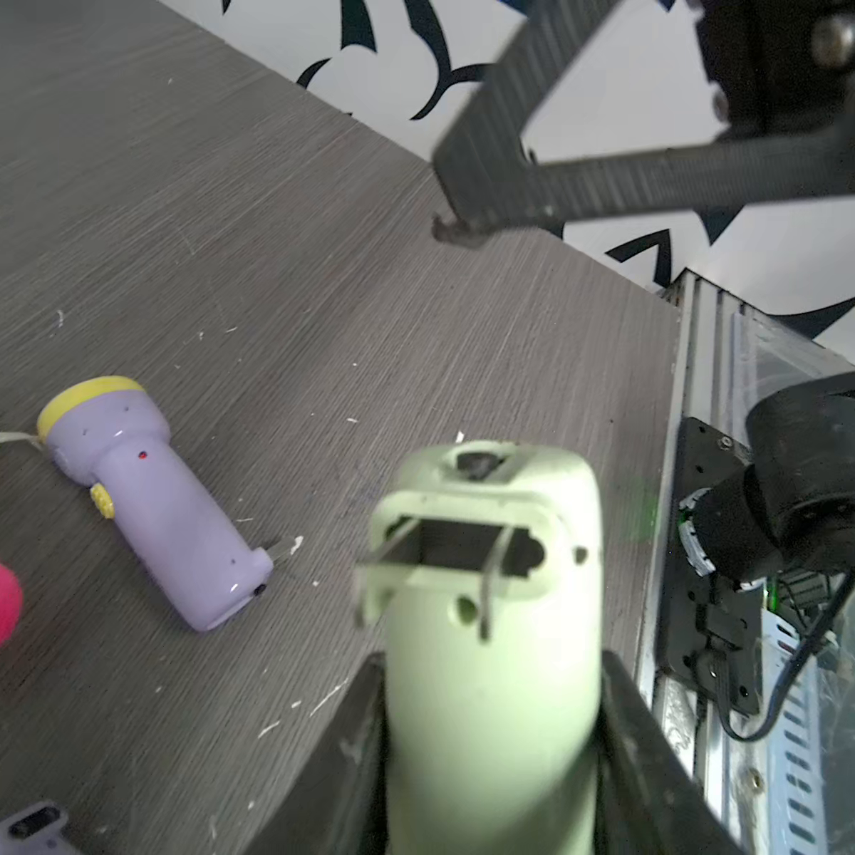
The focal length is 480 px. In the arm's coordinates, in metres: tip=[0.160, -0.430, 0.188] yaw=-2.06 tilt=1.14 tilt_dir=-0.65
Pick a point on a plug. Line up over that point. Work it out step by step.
Plug: at (485, 591)
Going straight down, the gripper lands at: (483, 680)
Gap right in the image ~ -0.015 m
Gap up in the image ~ 0.002 m
Image right, in the arm's axes = (cos(yaw), sin(yaw)) = (cos(-2.06), sin(-2.06)) = (-0.470, -0.883)
Image up, in the arm's axes = (-sin(yaw), cos(yaw)) = (0.883, -0.470)
Move = gap right * image right + gap up * image up = -0.015 * (-0.470, -0.883) + 0.002 * (0.883, -0.470) = (0.009, 0.012) m
New position = tip + move = (0.160, -0.430) + (0.009, 0.012) = (0.169, -0.418) m
Length of the move = sqrt(0.009**2 + 0.012**2) = 0.015 m
Lined up already (within 0.02 m)? 0.015 < 0.02, so yes
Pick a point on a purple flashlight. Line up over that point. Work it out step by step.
Purple flashlight: at (156, 502)
Going straight down, the gripper lands at: (483, 680)
Gap right in the image ~ -0.111 m
Gap up in the image ~ 0.083 m
Image right, in the arm's axes = (cos(yaw), sin(yaw)) = (cos(-2.06), sin(-2.06)) = (-0.470, -0.883)
Image up, in the arm's axes = (-sin(yaw), cos(yaw)) = (0.883, -0.470)
Move = gap right * image right + gap up * image up = -0.111 * (-0.470, -0.883) + 0.083 * (0.883, -0.470) = (0.125, 0.059) m
New position = tip + move = (0.160, -0.430) + (0.125, 0.059) = (0.285, -0.371) m
Length of the move = sqrt(0.125**2 + 0.059**2) = 0.138 m
Lined up already (within 0.02 m)? 0.138 >= 0.02, so no
